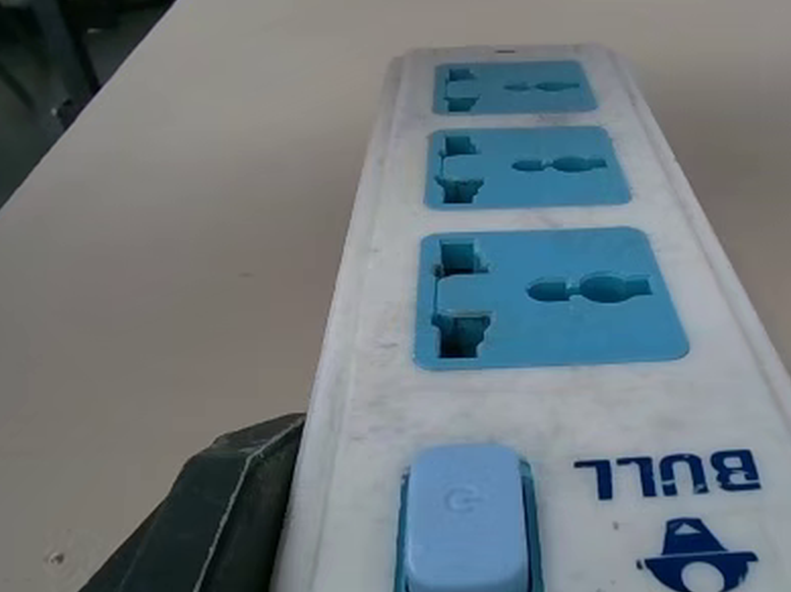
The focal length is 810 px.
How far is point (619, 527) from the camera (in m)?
0.071
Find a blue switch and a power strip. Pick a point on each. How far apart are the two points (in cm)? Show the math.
Blue switch: pixel (464, 558), depth ≈ 6.6 cm
Power strip: pixel (582, 560), depth ≈ 6.9 cm
Offset across the image ≈ 1.0 cm
Depth offset = 6.9 − 6.6 = 0.3 cm
Distance = √(offset across the image² + depth offset²) = √(1.0² + 0.3²) = 1.0 cm
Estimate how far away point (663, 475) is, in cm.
7.5
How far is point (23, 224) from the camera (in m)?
0.229
